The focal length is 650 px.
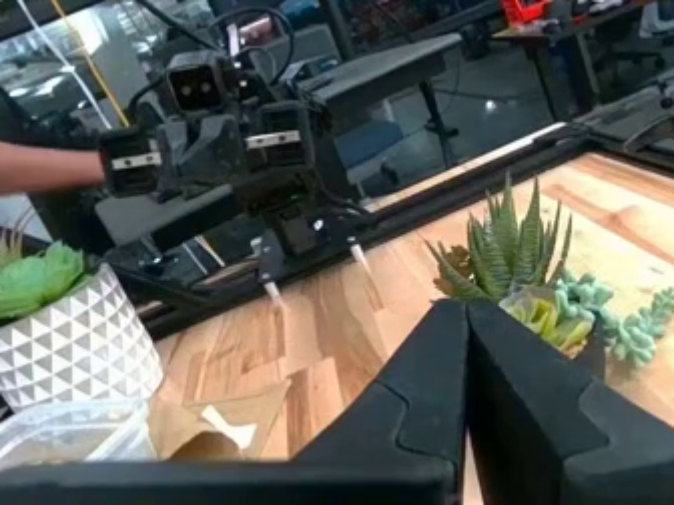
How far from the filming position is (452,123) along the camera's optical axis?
3.556 m

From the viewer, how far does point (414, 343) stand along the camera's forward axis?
0.087 metres

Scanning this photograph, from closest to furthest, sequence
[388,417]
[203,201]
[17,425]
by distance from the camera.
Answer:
[388,417] < [17,425] < [203,201]

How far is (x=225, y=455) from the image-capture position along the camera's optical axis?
0.481 meters

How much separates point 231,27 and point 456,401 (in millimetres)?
645

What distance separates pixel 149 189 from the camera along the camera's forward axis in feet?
2.021

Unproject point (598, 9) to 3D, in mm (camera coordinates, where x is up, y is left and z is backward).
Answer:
(923, -992, -2320)

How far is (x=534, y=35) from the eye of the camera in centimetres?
245.9

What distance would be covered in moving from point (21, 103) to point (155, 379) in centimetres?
334.8

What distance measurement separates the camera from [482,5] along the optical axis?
11.677 ft

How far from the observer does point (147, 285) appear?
0.778 m

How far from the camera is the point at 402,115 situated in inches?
137.84

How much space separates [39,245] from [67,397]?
0.165m

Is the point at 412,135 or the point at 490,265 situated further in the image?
the point at 412,135

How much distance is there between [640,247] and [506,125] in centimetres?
324.3

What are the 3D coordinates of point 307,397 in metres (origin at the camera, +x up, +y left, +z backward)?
(-0.113, 0.021, -0.521)

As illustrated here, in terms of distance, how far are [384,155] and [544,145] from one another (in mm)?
2649

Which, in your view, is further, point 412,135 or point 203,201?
point 412,135

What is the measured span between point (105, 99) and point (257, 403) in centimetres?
336.0

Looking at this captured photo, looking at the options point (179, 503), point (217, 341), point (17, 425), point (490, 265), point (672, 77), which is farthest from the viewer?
point (672, 77)

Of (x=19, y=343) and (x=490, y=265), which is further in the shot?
(x=19, y=343)

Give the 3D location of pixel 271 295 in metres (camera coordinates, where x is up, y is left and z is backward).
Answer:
(-0.048, 0.072, -0.763)

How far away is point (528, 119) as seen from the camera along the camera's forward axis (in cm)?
359.2
